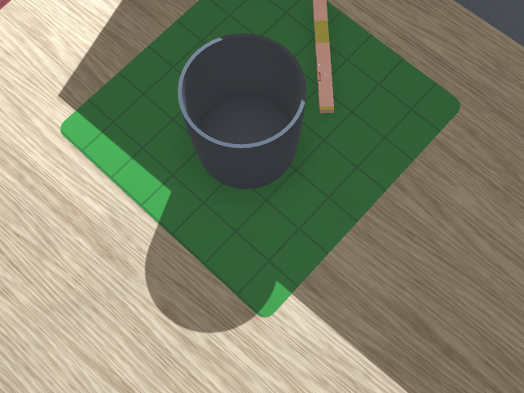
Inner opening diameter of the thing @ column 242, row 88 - 11.9 centimeters
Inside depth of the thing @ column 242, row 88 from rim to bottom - 12.1 centimeters
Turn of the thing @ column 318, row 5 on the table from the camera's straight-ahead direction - 1 deg
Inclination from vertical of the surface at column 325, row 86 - 90 deg
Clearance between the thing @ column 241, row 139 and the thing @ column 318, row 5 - 3.3 centimeters
